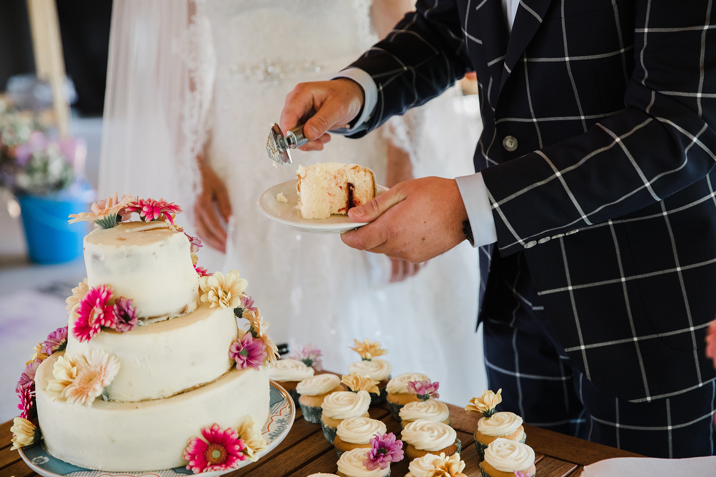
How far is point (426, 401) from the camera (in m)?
1.135
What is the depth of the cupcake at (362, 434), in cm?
105.4
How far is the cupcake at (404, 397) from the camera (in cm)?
122.7
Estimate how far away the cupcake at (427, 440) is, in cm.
103.0
